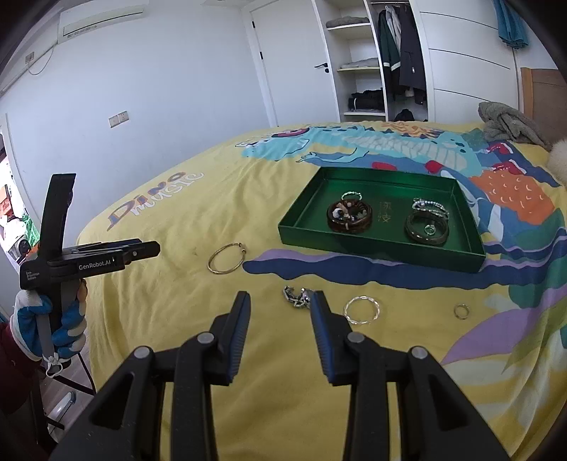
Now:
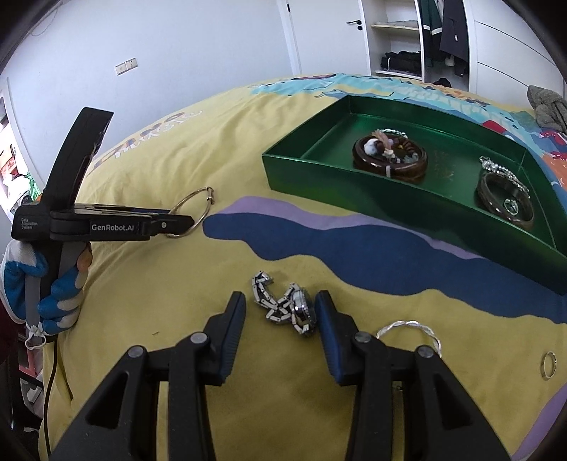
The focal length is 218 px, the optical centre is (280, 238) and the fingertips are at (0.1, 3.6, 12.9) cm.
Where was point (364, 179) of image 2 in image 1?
[333, 235]
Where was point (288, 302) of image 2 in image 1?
[302, 297]
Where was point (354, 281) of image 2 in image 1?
[333, 280]
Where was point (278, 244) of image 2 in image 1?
[293, 271]
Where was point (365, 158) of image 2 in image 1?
[333, 219]
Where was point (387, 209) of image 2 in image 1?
[347, 248]
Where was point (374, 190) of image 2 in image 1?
[339, 239]
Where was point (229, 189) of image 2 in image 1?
[255, 244]
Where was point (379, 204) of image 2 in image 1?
[342, 246]
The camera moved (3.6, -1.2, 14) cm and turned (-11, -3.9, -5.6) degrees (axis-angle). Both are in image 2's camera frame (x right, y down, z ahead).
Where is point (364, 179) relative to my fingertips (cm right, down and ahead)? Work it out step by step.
Same point in image 1: (333, 235)
Lens distortion: too large to triangulate
Depth ≈ 12.6 cm
Right of the camera ≈ 5.2 cm
Down from the camera ≈ -3.7 cm
From the fingertips = (right, down, depth) − fingertips = (5.2, -3.7, 12.6) − (0.1, 3.6, 12.9) = (5.1, -7.3, -0.3) cm
Would the fingertips close on that exact spot? no
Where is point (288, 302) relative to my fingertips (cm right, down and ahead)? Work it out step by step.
Same point in image 1: (302, 297)
Lens distortion: small
With the camera's turn undone = (302, 297) rotated by (11, 3.9, 5.6) degrees = (312, 257)
Shift in y = 257 − 302 = -45 px
Pixels from centre = 257 − 238 = 19 px
Depth = (focal length × move down − pixels from centre × move ahead) / shift = (218 × (-1.2) − 19 × 14) / (-45) = (-261.6 − 266) / (-45) = -527.6 / (-45) = 11.7 cm
Right of the camera = (x − centre x) × depth / focal length = (288 − 280) × 11.7 / 218 = 0.4 cm
Down from the camera = (y − centre y) × depth / focal length = (302 − 238) × 11.7 / 218 = 3.4 cm
From the fingertips = (right, down, depth) − fingertips = (0.4, 3.4, 11.7) − (0.1, 3.6, 12.9) = (0.3, -0.2, -1.2) cm
Would the fingertips close on that exact spot? yes
